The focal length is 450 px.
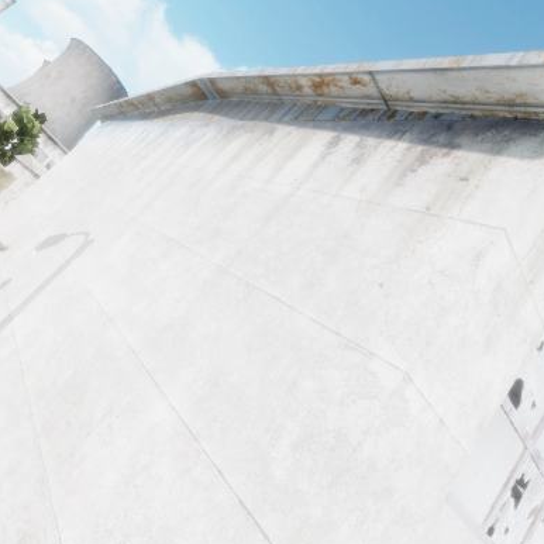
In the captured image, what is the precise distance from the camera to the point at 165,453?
4042 mm

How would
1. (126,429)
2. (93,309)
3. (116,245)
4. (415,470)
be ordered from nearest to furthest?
(415,470) → (126,429) → (93,309) → (116,245)

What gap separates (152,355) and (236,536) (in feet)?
7.40

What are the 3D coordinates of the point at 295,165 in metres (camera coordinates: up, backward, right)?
(1.48, -6.04, 0.32)

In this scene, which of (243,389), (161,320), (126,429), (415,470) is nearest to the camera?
(415,470)

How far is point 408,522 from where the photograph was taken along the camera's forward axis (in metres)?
3.76

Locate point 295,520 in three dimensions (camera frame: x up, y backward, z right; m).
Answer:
(-1.53, -3.07, 0.15)

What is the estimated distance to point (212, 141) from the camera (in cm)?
852

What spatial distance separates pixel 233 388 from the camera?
4.08 metres

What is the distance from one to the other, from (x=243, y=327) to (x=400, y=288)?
1594mm

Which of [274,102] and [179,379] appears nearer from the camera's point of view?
[179,379]

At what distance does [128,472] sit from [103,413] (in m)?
0.93

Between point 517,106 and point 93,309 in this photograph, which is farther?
point 93,309

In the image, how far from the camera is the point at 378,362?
342 centimetres

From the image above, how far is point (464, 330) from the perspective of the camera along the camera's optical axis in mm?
3549

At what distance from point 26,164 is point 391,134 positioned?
2826cm

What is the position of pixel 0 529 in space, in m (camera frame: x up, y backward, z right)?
(-2.39, -4.61, -2.57)

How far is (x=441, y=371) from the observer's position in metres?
3.51

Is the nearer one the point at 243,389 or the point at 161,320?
the point at 243,389

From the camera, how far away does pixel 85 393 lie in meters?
5.30

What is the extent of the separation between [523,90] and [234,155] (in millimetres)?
4583

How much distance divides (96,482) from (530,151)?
482 cm

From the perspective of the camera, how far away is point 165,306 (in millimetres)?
5549
